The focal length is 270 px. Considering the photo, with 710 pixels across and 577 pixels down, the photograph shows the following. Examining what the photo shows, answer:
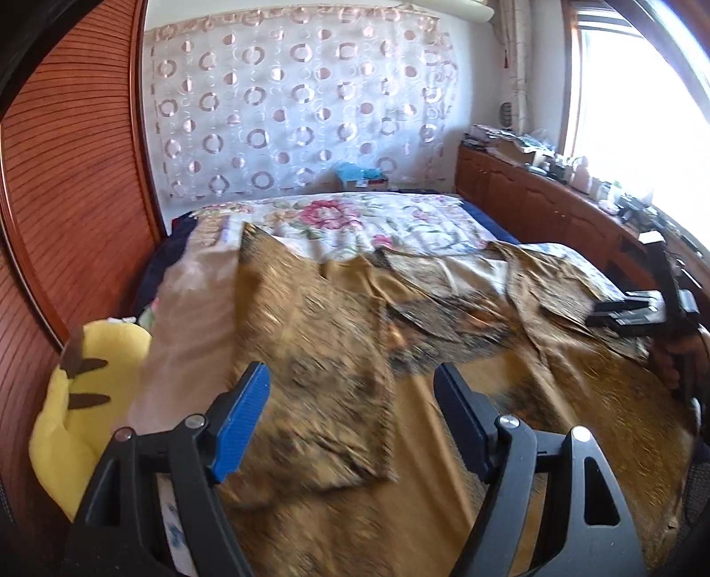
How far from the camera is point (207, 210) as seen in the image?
1081 mm

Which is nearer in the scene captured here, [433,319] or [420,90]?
[433,319]

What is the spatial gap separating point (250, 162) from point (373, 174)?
89.2cm

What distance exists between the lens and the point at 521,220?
1.464 meters

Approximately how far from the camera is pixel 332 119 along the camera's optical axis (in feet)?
5.301

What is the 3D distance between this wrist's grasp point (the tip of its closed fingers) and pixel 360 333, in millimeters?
105

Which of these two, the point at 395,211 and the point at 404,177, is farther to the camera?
the point at 404,177

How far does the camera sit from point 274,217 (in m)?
1.089

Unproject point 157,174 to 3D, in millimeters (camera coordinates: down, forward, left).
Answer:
(-882, 1476, 1430)

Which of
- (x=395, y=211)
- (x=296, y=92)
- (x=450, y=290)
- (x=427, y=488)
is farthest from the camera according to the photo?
(x=296, y=92)

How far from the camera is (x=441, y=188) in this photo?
208.9cm

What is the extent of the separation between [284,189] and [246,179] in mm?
287

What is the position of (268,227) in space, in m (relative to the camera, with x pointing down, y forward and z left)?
(-0.262, 1.011, 0.327)

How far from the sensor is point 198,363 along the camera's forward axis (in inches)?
7.04

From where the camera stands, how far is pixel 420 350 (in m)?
0.237

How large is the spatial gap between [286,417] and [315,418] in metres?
0.020

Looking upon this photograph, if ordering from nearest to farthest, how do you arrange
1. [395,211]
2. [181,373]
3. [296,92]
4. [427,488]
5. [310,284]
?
1. [427,488]
2. [181,373]
3. [310,284]
4. [395,211]
5. [296,92]

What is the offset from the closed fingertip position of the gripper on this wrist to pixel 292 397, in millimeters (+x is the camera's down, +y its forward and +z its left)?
(33, 39, 39)

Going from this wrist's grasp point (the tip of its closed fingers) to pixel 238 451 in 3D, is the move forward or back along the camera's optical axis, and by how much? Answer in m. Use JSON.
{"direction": "back", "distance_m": 0.058}

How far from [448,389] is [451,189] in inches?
93.58

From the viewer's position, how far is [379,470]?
0.150 m

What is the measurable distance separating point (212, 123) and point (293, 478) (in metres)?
2.015

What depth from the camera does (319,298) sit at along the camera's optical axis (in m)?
0.242

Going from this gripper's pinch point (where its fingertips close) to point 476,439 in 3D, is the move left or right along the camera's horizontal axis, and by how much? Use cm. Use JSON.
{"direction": "right", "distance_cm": 3.7}

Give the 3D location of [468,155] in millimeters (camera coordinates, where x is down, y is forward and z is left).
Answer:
(-1111, 1825, -921)

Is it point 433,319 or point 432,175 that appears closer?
point 433,319

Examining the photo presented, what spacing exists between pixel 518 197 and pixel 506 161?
0.267m
